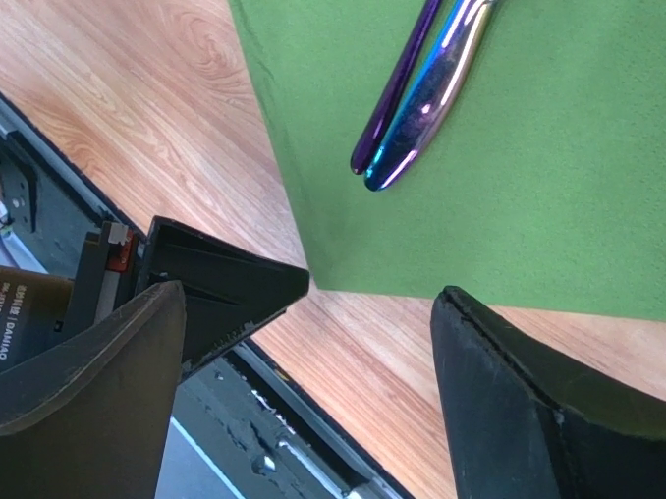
Compared with the green napkin at (591, 197), is the iridescent knife at (447, 62) further right or left in the photo? Answer: left
In the displayed image, does the green napkin at (591, 197) lie down or up relative to the iridescent knife at (447, 62)? Answer: down
